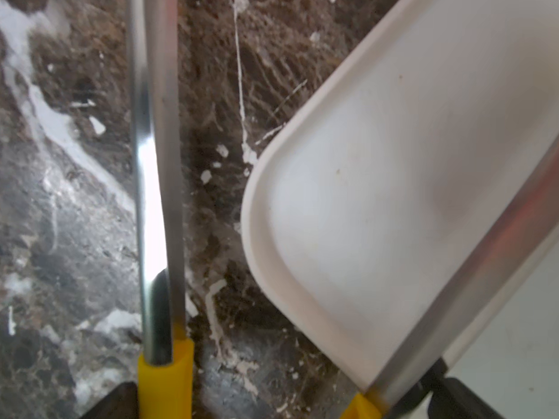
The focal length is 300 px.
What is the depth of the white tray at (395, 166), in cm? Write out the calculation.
Real size: about 8.1 cm
Edge pixels: (352, 52), (523, 182)
Apparent size = sqrt((523 - 352)^2 + (182 - 52)^2) = 215 px
Distance = focal length * real size / apparent size = 300 * 8.1 / 215 = 11.3 cm
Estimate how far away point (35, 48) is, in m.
0.096
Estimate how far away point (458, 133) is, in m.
0.113
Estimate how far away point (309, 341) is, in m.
0.120
